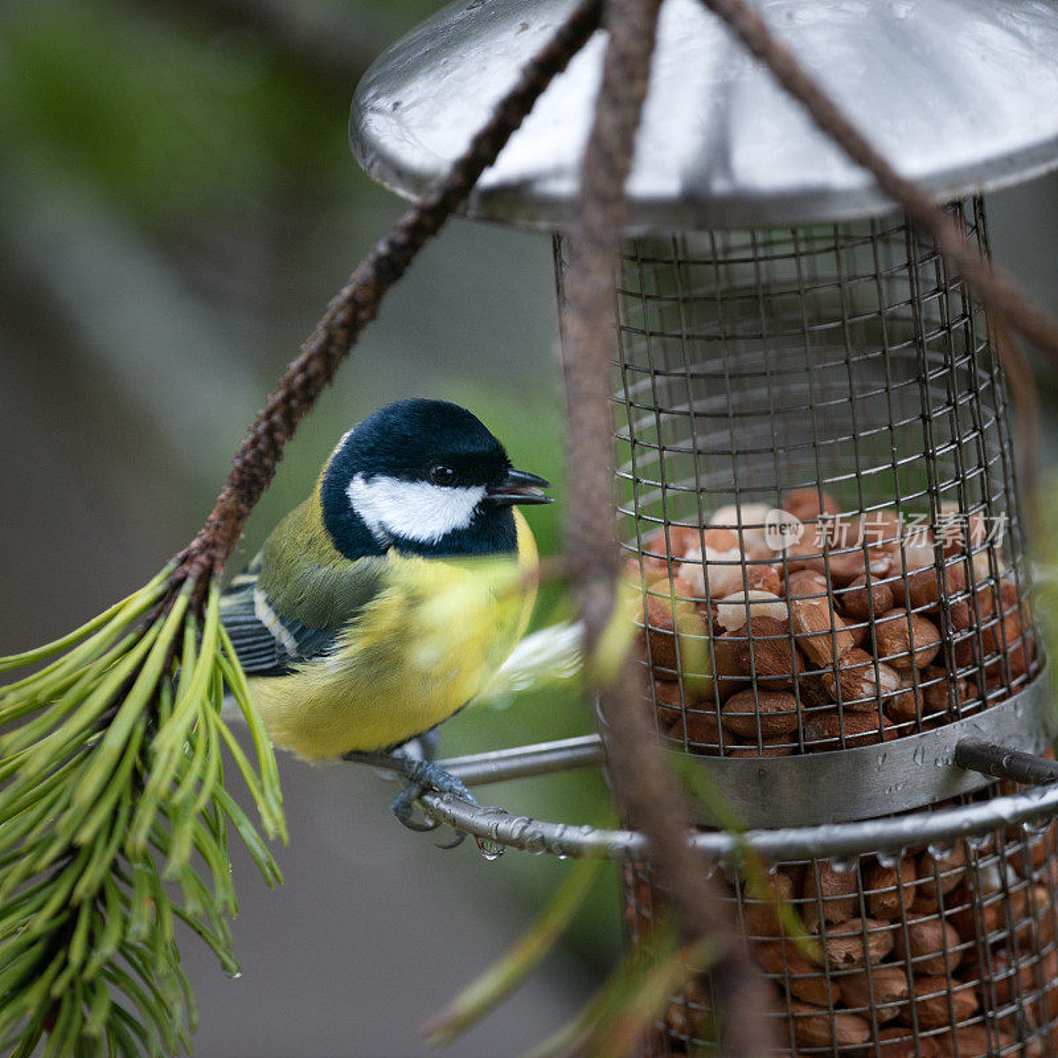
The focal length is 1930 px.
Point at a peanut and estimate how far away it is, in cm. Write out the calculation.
Pixel: (848, 728)
Opposite edges: (804, 733), (893, 729)
Apparent span = sqrt((893 - 804)**2 + (733 - 729)**2) = 89 px
Actual span ~ 1.9 cm
Depth = focal length * actual span / apparent span = 1930 * 1.9 / 89 = 41.2 cm
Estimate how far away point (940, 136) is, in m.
0.311
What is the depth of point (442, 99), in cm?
33.9
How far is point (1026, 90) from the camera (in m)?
0.323
